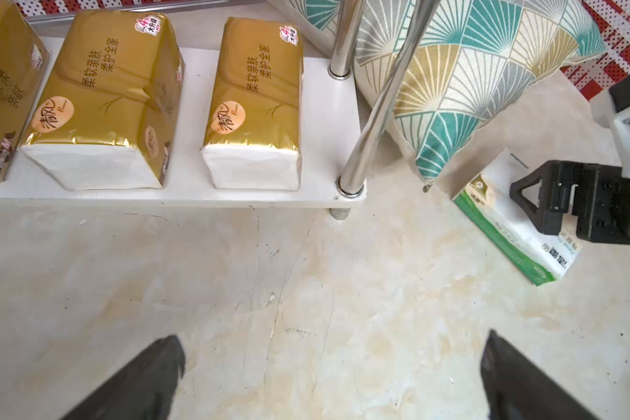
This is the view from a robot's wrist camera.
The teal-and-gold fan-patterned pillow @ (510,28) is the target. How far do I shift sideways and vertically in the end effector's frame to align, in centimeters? Right 21.5 cm; up 6.5 cm.
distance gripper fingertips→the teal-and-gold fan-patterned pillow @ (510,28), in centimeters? 40.5 cm.
